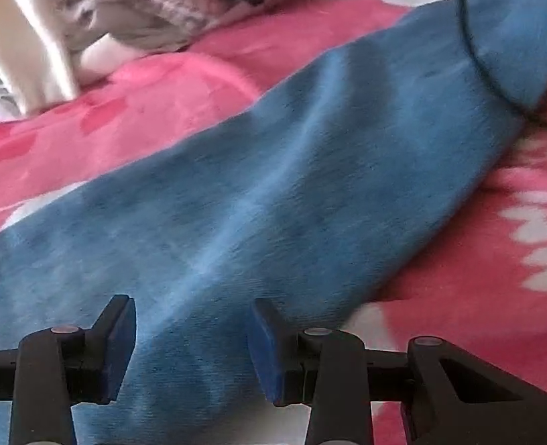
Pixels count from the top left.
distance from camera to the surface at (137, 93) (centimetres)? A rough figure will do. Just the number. 39
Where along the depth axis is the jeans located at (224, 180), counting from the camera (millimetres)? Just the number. 245
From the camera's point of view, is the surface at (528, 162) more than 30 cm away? no
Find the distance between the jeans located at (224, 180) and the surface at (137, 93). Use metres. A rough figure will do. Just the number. 0.19
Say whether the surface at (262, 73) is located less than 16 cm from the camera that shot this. no
